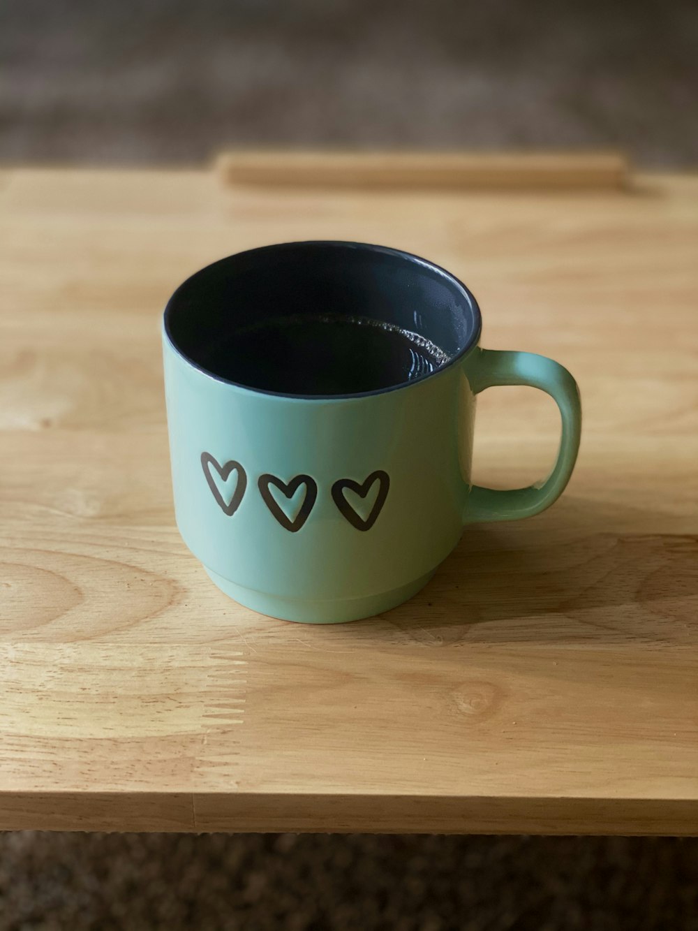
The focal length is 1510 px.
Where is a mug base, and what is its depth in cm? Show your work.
Position in the image: (317, 607)
Edge pixels: (209, 577), (414, 594)
Apparent size = √((414 - 209)² + (594 - 577)²) = 206 px
Physical size ≈ 6.1 cm
Distance from the camera = focal length · physical size / apparent size = 1510 · 6.1 / 206 = 44.7 cm
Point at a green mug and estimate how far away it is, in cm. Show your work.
Position in the image: (336, 452)
Edge pixels: (186, 281), (454, 547)
Apparent size = √((454 - 186)² + (547 - 281)²) = 378 px
Physical size ≈ 10.8 cm
Distance from the camera = focal length · physical size / apparent size = 1510 · 10.8 / 378 = 43.1 cm
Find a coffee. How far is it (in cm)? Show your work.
Position in the image: (321, 355)
Edge pixels: (200, 355), (449, 357)
Apparent size = √((449 - 200)² + (357 - 355)²) = 249 px
Physical size ≈ 7.7 cm
Distance from the camera = focal length · physical size / apparent size = 1510 · 7.7 / 249 = 46.7 cm
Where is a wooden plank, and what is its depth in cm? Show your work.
Position in the image: (426, 170)
Edge pixels: (220, 170), (627, 172)
Apparent size = √((627 - 220)² + (172 - 170)²) = 407 px
Physical size ≈ 19.8 cm
Distance from the camera = focal length · physical size / apparent size = 1510 · 19.8 / 407 = 73.5 cm
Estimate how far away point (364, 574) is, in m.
0.433
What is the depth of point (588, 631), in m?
0.456
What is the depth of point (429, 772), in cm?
41.4
